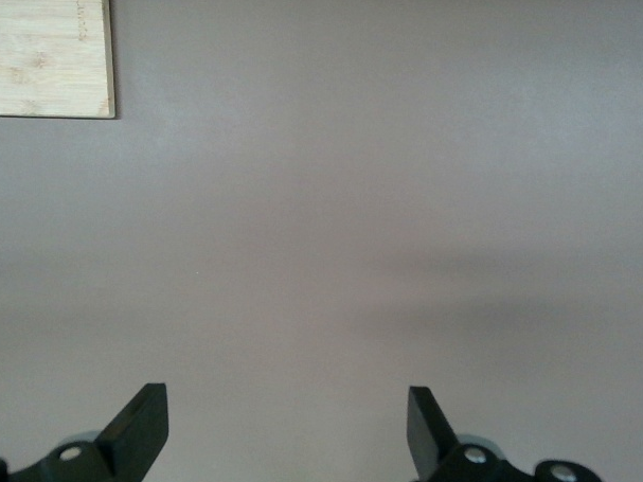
[INFO] 3D distance between the spot at pixel column 92, row 447 and the spot at pixel column 15, row 398: 0.642 meters
[INFO] the spot at pixel column 542, row 451 distance from the spot at pixel column 310, row 314: 0.411 meters
[INFO] sensor-to-spot at pixel column 92, row 447 distance: 0.107 meters
[INFO] camera-to-spot at pixel column 285, row 322 distance: 0.573 meters
[INFO] distance between the spot at pixel column 194, row 336 and the spot at pixel column 285, row 322: 0.131 meters
